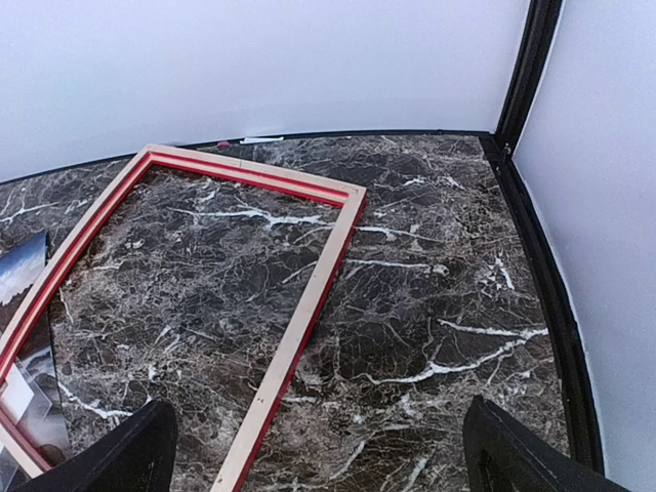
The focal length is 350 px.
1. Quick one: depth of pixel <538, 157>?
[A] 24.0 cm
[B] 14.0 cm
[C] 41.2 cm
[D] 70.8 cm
C
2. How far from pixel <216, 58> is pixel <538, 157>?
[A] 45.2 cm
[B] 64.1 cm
A
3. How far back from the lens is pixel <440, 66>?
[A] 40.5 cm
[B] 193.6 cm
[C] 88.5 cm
A
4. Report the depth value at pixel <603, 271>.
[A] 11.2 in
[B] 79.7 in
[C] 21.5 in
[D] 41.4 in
A
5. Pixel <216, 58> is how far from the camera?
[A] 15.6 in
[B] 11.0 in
A
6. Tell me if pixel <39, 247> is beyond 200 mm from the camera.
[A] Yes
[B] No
A
